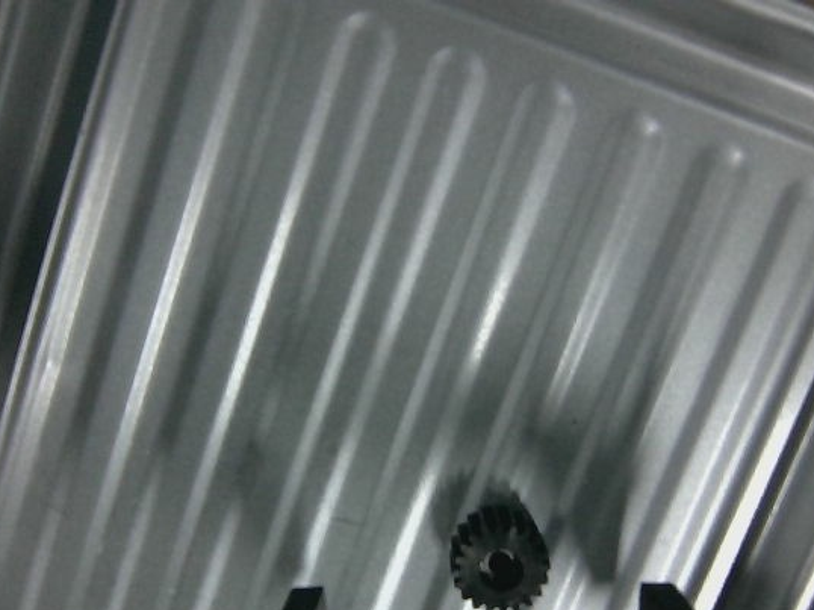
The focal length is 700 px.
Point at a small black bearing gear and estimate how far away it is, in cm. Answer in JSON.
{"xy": [497, 556], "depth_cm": 15.6}
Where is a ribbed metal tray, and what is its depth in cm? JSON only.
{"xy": [574, 253], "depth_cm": 15.5}
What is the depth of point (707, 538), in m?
0.16
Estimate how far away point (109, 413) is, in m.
0.16
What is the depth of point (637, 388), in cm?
15.8
